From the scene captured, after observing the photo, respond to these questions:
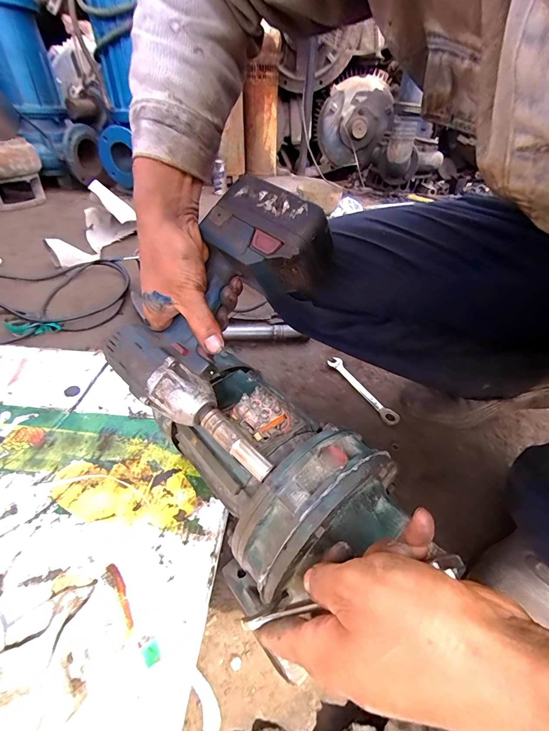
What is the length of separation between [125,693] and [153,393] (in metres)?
0.248

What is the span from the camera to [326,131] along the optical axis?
87.15 inches

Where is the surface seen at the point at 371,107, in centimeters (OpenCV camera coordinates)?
(60.2, -160.6, 206.6)

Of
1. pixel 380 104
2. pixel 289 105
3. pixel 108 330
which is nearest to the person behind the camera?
pixel 108 330

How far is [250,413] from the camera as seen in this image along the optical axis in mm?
314

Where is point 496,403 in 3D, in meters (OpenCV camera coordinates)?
(0.345, 0.059, 0.517)

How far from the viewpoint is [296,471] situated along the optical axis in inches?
10.43

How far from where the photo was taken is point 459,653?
5.28 inches

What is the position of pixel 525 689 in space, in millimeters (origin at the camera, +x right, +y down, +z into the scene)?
(92, 119, 121)

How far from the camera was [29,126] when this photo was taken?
129.0 cm

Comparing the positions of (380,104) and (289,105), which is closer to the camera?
(380,104)

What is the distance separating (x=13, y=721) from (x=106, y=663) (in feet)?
0.200

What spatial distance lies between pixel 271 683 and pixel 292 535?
0.173m

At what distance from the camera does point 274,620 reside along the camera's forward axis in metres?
0.221

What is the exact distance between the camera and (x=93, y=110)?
2138 mm

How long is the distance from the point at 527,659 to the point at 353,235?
377mm

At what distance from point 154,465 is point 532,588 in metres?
0.433

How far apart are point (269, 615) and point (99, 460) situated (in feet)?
1.035

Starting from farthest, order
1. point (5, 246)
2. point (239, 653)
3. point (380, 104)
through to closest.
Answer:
point (380, 104), point (5, 246), point (239, 653)

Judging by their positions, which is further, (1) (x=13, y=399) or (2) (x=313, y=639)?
(1) (x=13, y=399)

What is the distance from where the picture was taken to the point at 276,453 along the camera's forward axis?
0.998 ft

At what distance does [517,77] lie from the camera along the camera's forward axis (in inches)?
6.42

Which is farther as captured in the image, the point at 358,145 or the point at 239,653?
the point at 358,145
